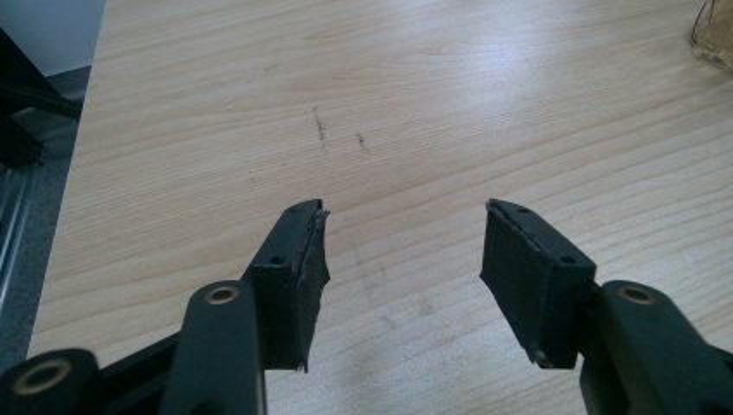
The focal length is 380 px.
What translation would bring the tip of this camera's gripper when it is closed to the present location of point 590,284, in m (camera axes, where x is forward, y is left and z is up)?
(-0.041, -0.033, -0.008)

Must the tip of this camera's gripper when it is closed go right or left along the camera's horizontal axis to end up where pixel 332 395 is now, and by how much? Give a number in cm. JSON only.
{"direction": "left", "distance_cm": 2.3}

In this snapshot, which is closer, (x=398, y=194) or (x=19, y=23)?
(x=398, y=194)

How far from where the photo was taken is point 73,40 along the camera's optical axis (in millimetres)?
1113

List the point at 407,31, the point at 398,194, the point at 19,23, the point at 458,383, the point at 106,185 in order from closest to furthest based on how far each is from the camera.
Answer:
1. the point at 458,383
2. the point at 398,194
3. the point at 106,185
4. the point at 407,31
5. the point at 19,23

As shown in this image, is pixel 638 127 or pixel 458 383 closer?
pixel 458 383

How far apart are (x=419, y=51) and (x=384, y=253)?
0.156 meters

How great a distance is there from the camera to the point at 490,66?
0.239 meters

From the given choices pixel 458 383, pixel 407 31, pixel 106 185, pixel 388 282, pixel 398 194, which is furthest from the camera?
pixel 407 31

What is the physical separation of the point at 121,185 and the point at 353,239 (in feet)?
0.458

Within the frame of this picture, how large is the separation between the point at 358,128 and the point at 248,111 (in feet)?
0.245

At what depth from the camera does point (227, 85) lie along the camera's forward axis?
0.837ft

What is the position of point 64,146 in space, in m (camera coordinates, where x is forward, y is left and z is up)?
(1.193, 0.966, 0.195)

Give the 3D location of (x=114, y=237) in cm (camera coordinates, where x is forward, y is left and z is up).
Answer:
(19.1, 12.9, -1.6)

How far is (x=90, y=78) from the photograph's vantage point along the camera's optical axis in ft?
0.902

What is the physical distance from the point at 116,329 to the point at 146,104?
156mm

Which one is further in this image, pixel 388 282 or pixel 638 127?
pixel 638 127

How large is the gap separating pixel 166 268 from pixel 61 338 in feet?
0.164

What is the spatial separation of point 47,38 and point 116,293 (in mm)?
1327

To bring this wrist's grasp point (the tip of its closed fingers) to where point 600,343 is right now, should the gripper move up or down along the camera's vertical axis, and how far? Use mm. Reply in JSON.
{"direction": "down", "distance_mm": 18}

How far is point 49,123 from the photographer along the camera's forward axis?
1262 millimetres

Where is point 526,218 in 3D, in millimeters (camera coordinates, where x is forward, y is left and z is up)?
(90, -39, -3)

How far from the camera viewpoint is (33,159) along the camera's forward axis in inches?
44.57

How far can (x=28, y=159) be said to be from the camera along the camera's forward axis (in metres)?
1.126

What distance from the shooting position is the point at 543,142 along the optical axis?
0.199 metres

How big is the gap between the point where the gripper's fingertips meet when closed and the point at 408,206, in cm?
7.3

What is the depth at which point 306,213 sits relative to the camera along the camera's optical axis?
97 millimetres
